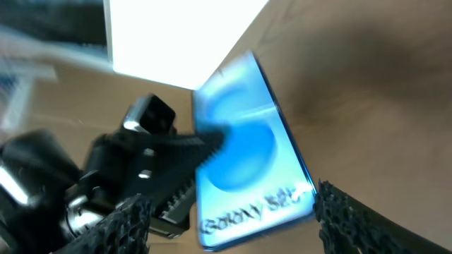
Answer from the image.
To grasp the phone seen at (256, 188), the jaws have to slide right.
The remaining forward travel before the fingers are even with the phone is 0.040 metres.
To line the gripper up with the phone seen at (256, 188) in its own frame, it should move 0.020 metres right and 0.022 metres down.
